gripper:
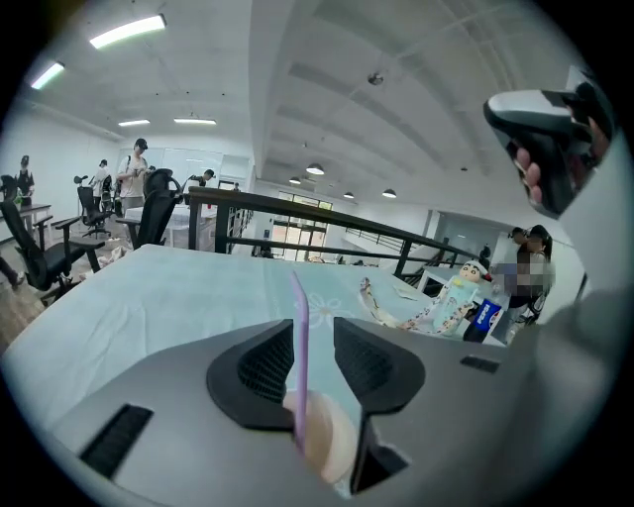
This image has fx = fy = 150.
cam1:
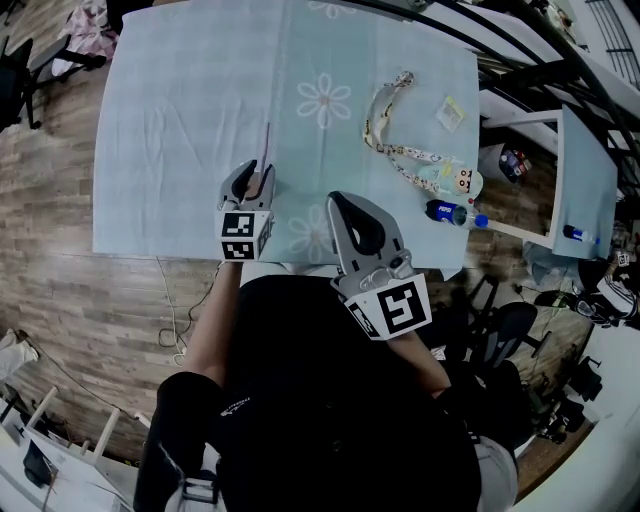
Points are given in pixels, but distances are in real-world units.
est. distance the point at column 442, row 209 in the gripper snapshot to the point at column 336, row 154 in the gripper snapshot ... 4.43 m
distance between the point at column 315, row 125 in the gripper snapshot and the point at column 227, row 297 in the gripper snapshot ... 4.95 m
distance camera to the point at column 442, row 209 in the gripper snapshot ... 4.20 m
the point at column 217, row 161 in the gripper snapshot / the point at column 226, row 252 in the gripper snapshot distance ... 4.92 m
